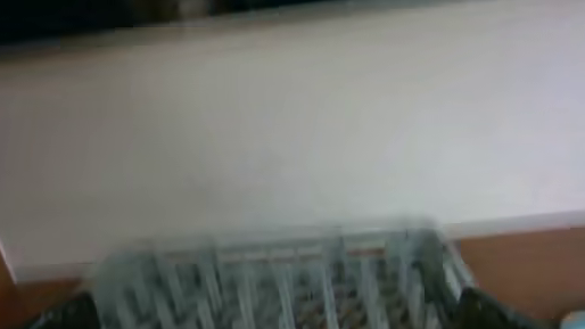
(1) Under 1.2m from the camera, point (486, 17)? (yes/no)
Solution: Yes.
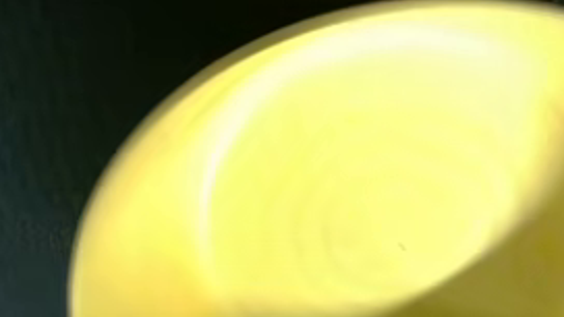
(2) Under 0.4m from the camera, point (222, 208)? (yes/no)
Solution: Yes.
